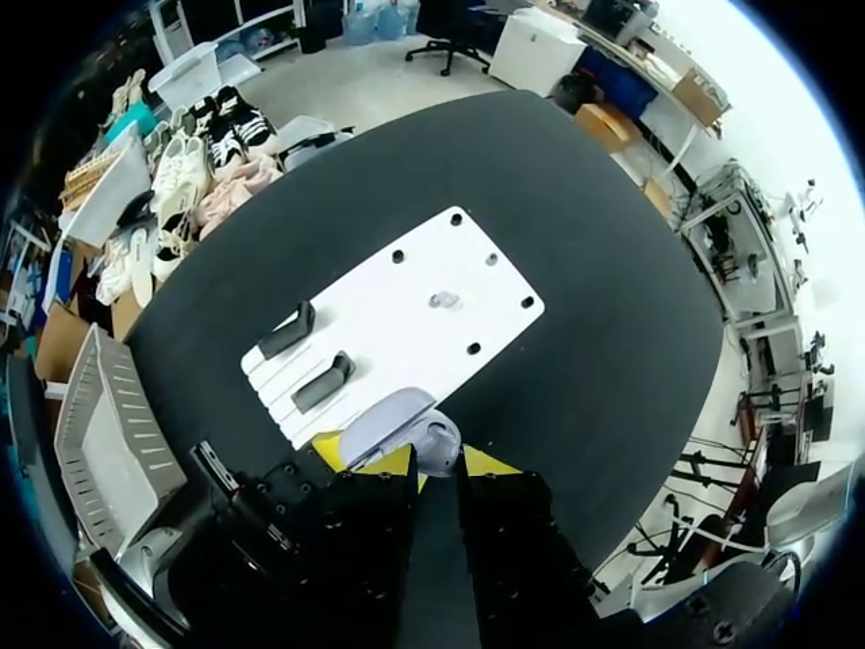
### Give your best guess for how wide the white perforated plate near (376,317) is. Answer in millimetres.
156

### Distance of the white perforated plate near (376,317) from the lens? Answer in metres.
0.274

